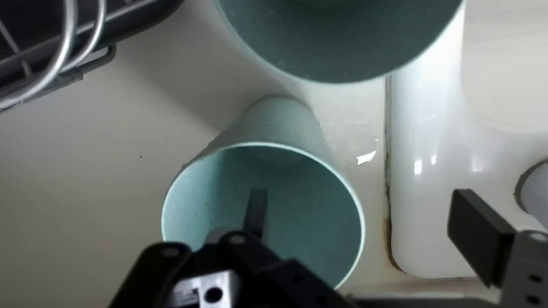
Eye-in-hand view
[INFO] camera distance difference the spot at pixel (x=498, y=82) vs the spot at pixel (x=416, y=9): 268 millimetres.
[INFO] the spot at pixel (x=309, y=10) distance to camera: 237 millimetres.
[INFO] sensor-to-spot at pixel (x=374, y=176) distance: 289 millimetres.
